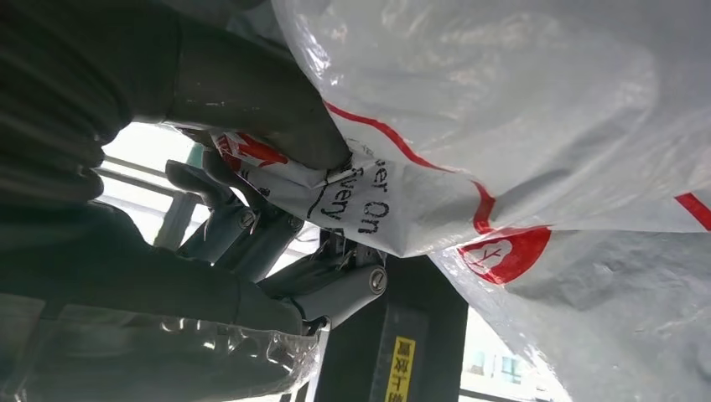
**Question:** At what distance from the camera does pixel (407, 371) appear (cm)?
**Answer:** 29.8 centimeters

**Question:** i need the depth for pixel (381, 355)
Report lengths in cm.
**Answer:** 29.6 centimeters

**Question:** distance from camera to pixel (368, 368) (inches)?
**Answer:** 11.5 inches

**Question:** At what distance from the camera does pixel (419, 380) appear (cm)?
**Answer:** 29.9 centimeters

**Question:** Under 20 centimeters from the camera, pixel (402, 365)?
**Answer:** no

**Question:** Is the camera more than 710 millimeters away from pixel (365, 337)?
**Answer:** no

